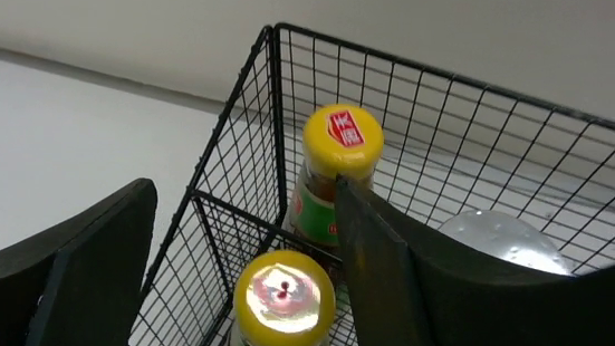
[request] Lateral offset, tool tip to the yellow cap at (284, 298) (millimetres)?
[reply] right 13
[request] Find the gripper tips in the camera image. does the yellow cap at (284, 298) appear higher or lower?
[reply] lower
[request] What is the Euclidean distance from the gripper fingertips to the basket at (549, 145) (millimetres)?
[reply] 373
